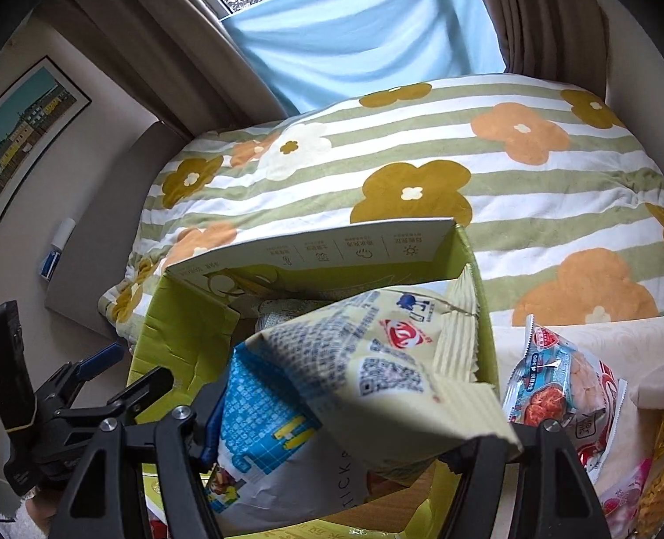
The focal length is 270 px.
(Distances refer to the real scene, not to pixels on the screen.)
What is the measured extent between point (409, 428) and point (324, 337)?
0.036 metres

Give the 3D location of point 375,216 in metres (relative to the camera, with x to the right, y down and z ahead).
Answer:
(0.090, -0.111, 0.553)

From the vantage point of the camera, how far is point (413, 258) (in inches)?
7.05

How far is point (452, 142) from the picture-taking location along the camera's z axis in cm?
57.2

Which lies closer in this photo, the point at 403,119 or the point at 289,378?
the point at 289,378

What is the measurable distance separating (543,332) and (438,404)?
16.8 cm

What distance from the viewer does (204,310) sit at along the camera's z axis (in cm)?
31.5

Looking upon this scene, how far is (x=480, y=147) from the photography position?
1.740 ft

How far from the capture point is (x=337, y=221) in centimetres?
58.9

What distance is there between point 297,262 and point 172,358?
19.9 cm

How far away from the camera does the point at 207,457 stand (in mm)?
58

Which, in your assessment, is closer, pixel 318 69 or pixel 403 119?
pixel 403 119

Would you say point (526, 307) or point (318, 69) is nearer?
point (526, 307)

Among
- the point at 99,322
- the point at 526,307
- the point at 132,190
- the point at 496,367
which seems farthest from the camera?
the point at 132,190

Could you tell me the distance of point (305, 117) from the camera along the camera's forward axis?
3.044 feet

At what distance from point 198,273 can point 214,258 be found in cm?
4.0

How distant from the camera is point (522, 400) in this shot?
13.2 cm

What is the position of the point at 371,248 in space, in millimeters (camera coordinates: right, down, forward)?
(27, -15, 184)

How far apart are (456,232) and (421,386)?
0.106m

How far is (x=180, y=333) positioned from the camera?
0.919 ft

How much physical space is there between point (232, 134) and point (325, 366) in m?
1.292

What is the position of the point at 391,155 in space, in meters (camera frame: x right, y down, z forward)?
(0.152, -0.292, 0.631)

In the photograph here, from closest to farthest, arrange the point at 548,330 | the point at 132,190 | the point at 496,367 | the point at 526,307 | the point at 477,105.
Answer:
the point at 496,367 < the point at 548,330 < the point at 526,307 < the point at 477,105 < the point at 132,190
